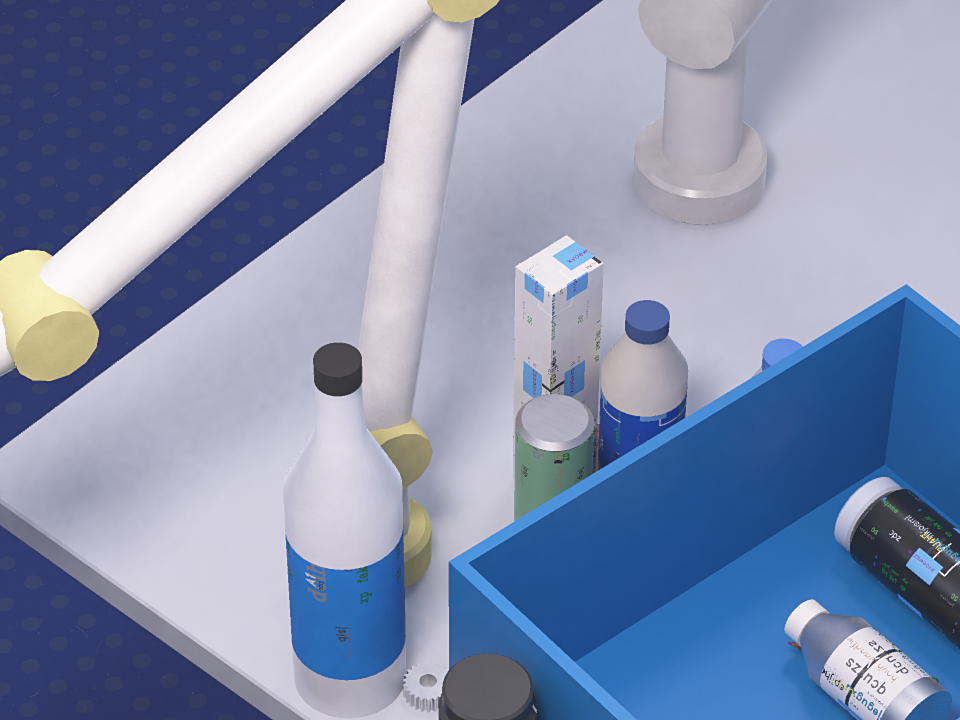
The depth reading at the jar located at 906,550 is 2.27 m.
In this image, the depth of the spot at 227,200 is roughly 3.82 m.
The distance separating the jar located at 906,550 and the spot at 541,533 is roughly 0.28 m.
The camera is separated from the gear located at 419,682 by 2.24 m.
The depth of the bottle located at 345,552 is 2.12 m.
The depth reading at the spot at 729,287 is 2.53 m.
